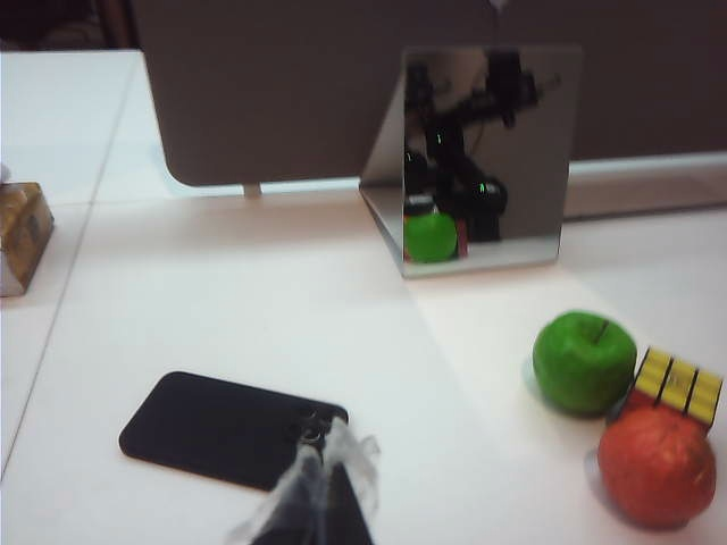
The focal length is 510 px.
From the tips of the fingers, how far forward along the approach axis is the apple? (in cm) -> Approx. 25.8 cm.
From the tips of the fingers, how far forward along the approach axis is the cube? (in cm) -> Approx. 24.4 cm.
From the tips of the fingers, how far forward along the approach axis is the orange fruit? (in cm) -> Approx. 17.1 cm.
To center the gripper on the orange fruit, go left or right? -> Right.
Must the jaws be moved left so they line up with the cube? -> No.
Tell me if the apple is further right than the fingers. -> Yes.
